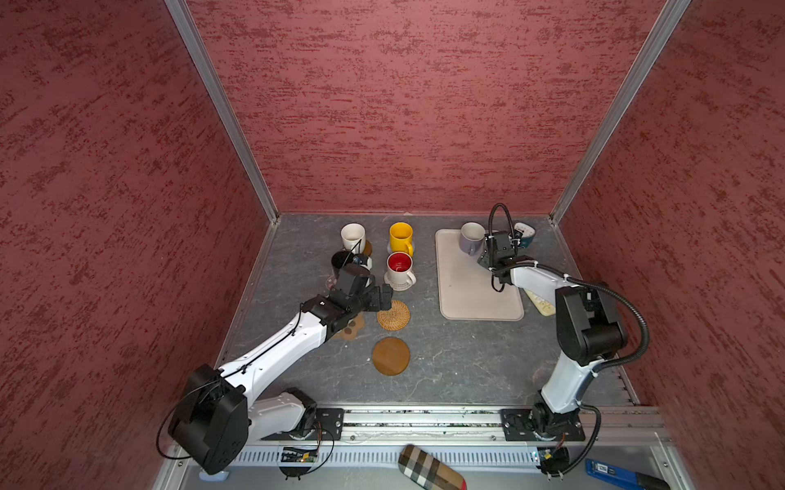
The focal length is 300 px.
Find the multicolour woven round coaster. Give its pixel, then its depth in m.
(405, 286), 1.019 m
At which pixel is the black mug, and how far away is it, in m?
(339, 259), 0.951 m
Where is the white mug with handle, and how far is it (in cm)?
(353, 234), 107.0 cm
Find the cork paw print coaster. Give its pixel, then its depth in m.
(355, 324), 0.929 m
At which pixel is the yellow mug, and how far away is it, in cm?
(400, 233), 108.2 cm
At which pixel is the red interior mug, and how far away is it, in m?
(399, 264), 1.037 m
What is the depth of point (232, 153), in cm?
99.0
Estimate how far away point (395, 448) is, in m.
0.732
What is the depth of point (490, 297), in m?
0.991
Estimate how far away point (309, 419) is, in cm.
67.2
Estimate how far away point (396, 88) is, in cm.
86.2
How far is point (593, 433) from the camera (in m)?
0.712
